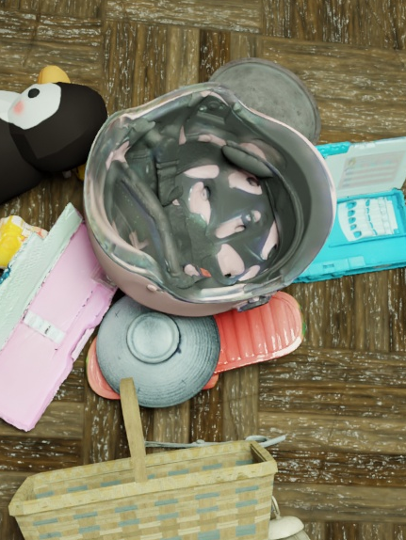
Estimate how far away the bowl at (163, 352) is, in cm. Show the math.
Endpoints: (91, 345), (220, 345)
Physical size ≈ 13.7 cm
Size in pixels = 220 − 91 = 129 px
Focal length ≈ 860 px
Depth = focal length × physical size ÷ size in pixels = 860 × 13.7 ÷ 129 = 91.3 cm
